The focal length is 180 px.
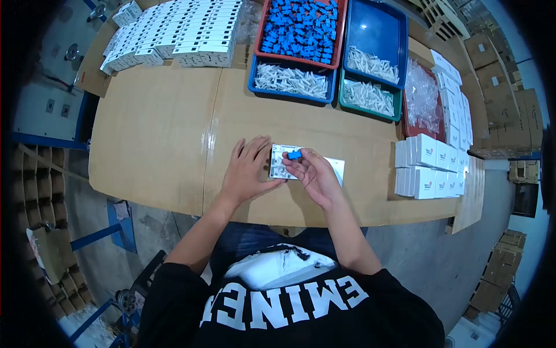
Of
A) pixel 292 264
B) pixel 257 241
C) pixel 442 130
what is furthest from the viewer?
pixel 442 130

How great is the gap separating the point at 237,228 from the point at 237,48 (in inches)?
21.71

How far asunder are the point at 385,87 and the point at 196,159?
645 mm

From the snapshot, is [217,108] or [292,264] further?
[217,108]

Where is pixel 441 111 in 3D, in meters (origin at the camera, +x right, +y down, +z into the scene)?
(0.675, -0.241, 0.493)

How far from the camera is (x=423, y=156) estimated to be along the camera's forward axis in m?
0.392

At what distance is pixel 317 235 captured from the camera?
0.496 m

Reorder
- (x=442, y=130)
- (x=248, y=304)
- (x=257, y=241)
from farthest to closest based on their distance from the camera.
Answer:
1. (x=442, y=130)
2. (x=257, y=241)
3. (x=248, y=304)

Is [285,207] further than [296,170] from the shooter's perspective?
Yes

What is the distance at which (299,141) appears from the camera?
0.485m

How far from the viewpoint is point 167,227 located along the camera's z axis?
1092 mm

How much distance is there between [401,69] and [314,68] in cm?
31.6

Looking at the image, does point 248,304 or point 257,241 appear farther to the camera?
point 257,241

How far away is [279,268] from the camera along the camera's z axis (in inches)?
13.12

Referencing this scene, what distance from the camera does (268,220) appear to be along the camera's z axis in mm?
471

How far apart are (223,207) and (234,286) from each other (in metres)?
0.189

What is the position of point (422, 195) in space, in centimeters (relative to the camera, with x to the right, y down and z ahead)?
(40.4, 7.9, 39.1)

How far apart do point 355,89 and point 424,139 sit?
26.4cm

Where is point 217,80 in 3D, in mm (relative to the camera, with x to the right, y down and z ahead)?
(-194, -261, 460)

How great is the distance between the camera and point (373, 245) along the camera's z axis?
4.279 feet

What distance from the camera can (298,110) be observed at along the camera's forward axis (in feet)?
1.591

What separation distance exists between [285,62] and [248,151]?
0.918 feet

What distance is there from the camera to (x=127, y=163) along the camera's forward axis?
1.417 feet
